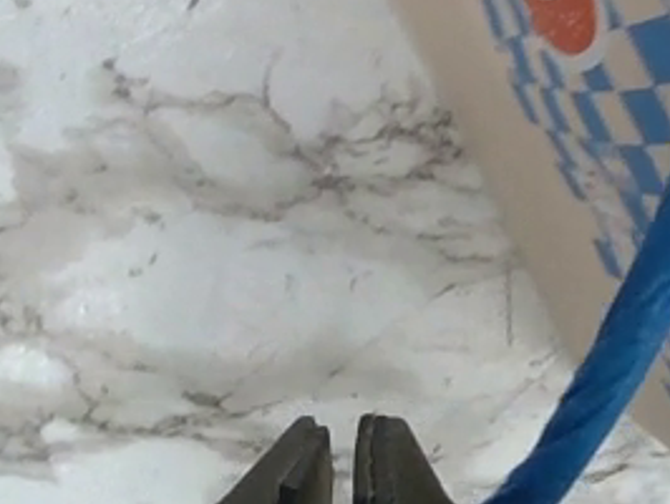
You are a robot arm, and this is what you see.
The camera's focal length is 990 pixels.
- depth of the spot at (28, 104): 34 cm
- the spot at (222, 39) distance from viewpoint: 34 cm
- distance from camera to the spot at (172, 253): 35 cm
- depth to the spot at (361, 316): 36 cm
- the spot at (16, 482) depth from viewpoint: 36 cm
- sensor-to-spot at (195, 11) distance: 34 cm
